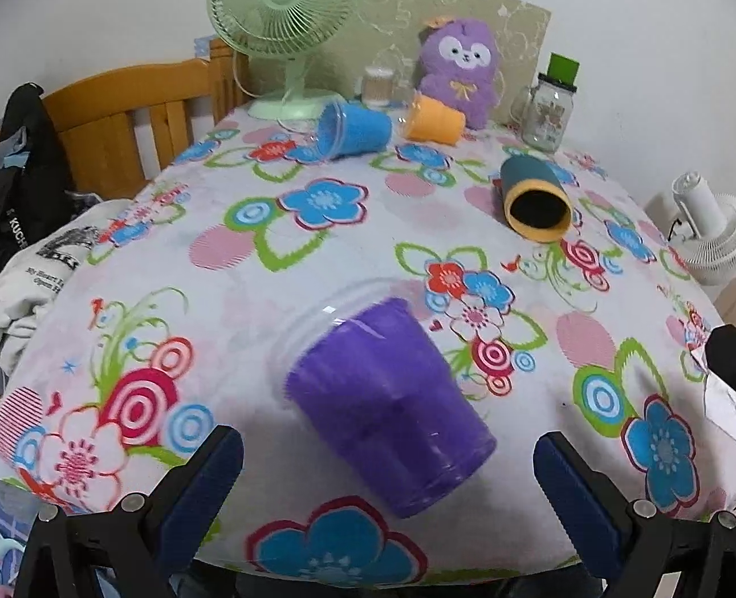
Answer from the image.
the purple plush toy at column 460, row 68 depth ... 488 millimeters.
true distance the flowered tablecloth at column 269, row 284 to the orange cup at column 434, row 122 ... 337 millimeters.
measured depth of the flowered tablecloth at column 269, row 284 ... 237 millimeters.
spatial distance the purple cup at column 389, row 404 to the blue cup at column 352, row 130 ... 331 millimeters.
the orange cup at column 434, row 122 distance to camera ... 427 millimeters.
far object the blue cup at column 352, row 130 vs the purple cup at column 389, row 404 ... The blue cup.
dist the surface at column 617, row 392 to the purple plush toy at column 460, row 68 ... 546 millimeters.
